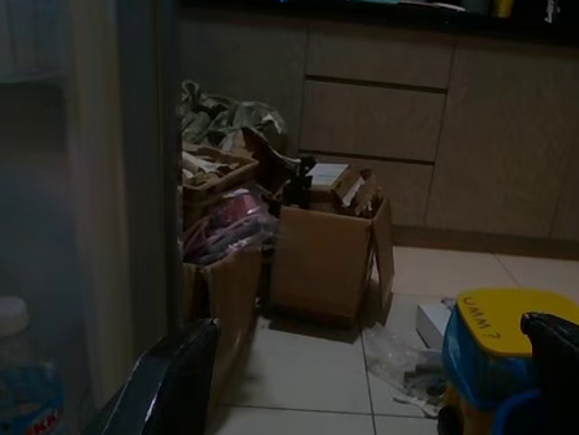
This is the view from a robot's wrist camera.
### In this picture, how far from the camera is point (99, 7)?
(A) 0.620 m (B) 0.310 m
B

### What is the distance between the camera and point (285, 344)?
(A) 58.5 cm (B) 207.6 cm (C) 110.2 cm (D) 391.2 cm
C

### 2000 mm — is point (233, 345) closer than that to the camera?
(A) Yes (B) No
A

